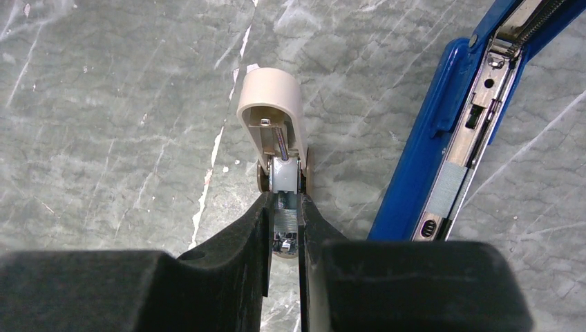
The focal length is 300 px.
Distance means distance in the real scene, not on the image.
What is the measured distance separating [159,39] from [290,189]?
11.7 centimetres

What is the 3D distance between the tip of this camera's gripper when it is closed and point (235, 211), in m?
0.049

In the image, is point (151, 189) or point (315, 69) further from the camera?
point (151, 189)

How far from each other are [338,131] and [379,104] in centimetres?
2.6

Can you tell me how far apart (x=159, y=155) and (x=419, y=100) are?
0.510 feet

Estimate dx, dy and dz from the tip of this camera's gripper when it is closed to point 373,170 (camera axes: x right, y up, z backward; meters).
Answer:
(0.048, 0.015, -0.020)

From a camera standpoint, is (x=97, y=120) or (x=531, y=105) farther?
(x=97, y=120)

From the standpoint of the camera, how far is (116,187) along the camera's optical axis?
0.627ft

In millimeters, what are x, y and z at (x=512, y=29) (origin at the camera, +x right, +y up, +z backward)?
(87, 55, -121)

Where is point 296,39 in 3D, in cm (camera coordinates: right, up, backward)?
(-0.1, 6.8, -16.3)

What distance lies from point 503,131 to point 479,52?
0.053 m

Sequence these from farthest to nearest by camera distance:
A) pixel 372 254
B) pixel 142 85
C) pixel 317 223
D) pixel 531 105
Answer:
pixel 142 85 → pixel 531 105 → pixel 317 223 → pixel 372 254

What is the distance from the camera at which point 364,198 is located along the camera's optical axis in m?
0.172

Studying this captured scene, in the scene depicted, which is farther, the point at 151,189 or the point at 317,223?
the point at 151,189

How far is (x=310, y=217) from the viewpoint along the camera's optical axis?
0.109m

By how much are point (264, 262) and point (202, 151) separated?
0.097m

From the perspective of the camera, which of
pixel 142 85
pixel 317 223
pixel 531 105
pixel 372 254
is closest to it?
pixel 372 254

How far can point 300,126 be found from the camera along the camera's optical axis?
0.386 feet

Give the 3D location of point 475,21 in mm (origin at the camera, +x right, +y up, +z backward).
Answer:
(90, 73, -151)

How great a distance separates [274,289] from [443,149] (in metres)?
0.129

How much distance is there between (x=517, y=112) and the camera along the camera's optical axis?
0.155m

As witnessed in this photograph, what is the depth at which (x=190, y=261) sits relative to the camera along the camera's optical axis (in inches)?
2.86

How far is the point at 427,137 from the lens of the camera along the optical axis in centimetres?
15.4

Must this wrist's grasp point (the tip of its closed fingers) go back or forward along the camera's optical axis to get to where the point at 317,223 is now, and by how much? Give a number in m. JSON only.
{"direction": "back", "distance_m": 0.046}

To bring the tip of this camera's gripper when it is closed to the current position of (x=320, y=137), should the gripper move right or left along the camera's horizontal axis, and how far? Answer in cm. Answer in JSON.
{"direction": "right", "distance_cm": 1.8}

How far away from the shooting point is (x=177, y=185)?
186 mm

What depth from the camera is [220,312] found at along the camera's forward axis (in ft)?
0.186
